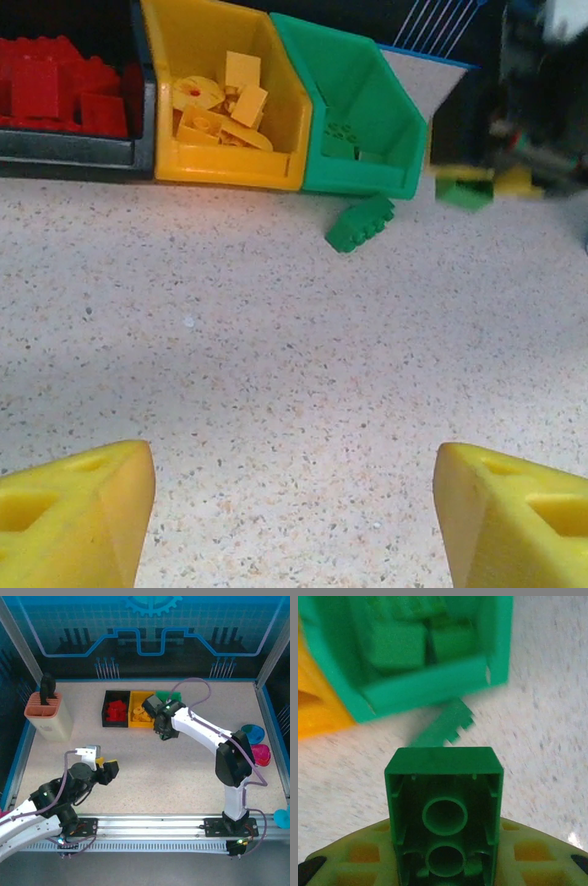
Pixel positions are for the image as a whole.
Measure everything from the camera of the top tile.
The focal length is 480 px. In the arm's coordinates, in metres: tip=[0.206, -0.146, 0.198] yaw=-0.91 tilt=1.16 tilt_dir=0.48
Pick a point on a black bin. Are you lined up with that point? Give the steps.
Black bin: at (48, 147)
Where the gripper would land, going straight down: (146, 577)
Offset right in the picture ≈ -0.114 m
Offset up in the picture ≈ 0.234 m
Picture right, in the arm's axes = (cos(yaw), sin(yaw)) = (cos(-0.91), sin(-0.91)) = (0.614, -0.790)
Picture up, in the arm's axes = (-sin(yaw), cos(yaw)) = (0.790, 0.614)
Move = offset right × picture right + offset up × picture up = -0.114 × (0.614, -0.790) + 0.234 × (0.790, 0.614) = (0.115, 0.234) m
Target = tip + move = (0.206, -0.146) + (0.115, 0.234) = (0.321, 0.088) m
Length of the move = √(0.115² + 0.234²) = 0.261 m
Lined up (within 0.02 m)? 0.261 ≥ 0.02, so no
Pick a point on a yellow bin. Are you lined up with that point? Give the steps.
Yellow bin: at (219, 172)
Where the gripper would land, going straight down: (146, 577)
Offset right in the picture ≈ 0.000 m
Offset up in the picture ≈ 0.266 m
Picture right, in the arm's axes = (cos(yaw), sin(yaw)) = (cos(-0.91), sin(-0.91)) = (0.614, -0.790)
Picture up, in the arm's axes = (-sin(yaw), cos(yaw)) = (0.790, 0.614)
Move = offset right × picture right + offset up × picture up = 0.000 × (0.614, -0.790) + 0.266 × (0.790, 0.614) = (0.210, 0.163) m
Target = tip + move = (0.206, -0.146) + (0.210, 0.163) = (0.416, 0.017) m
Length of the move = √(0.210² + 0.163²) = 0.266 m
Lined up (within 0.02 m)? 0.266 ≥ 0.02, so no
